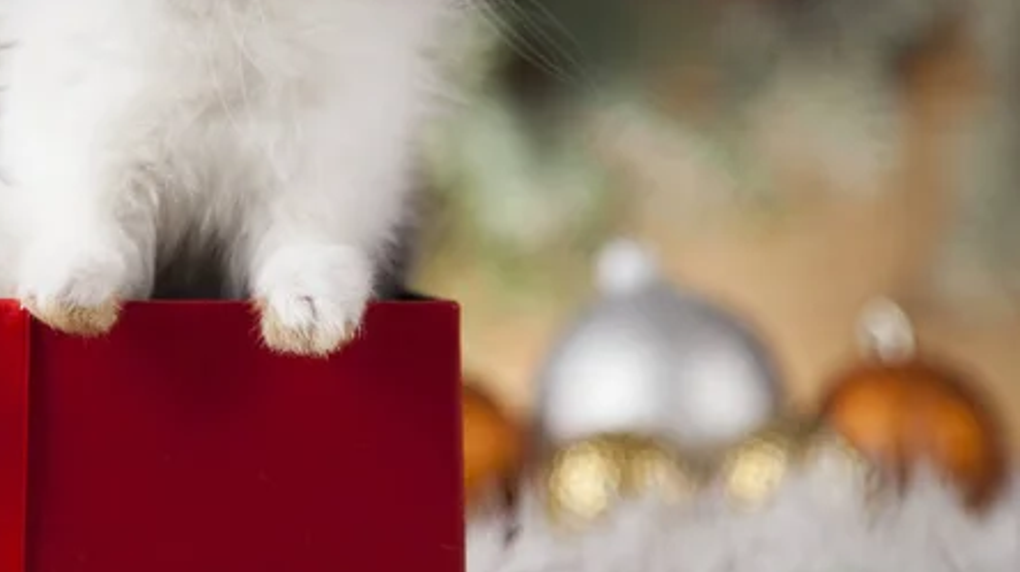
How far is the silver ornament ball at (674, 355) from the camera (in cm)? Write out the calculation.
Opposite edges: (537, 384), (781, 384)
Physical span ~ 7.3 cm
Span in the image = 781 - 537 = 244 px
Focal length ~ 2410 px
Depth = focal length * physical span / span in the image = 2410 * 7.3 / 244 = 72.1 cm
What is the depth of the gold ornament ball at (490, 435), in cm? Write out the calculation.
Opposite edges: (469, 379), (472, 506)
Physical span ~ 3.8 cm
Span in the image = sqrt((472 - 469)**2 + (506 - 379)**2) = 127 px
Depth = focal length * physical span / span in the image = 2410 * 3.8 / 127 = 72.1 cm
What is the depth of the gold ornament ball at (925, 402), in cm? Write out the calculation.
Opposite edges: (859, 341), (1006, 471)
Physical span ~ 6.0 cm
Span in the image = sqrt((1006 - 859)**2 + (471 - 341)**2) = 196 px
Depth = focal length * physical span / span in the image = 2410 * 6.0 / 196 = 73.8 cm
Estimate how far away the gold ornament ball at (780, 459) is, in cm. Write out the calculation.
Opposite edges: (718, 483), (856, 450)
Physical span ~ 4.0 cm
Span in the image = sqrt((856 - 718)**2 + (483 - 450)**2) = 142 px
Depth = focal length * physical span / span in the image = 2410 * 4.0 / 142 = 67.9 cm
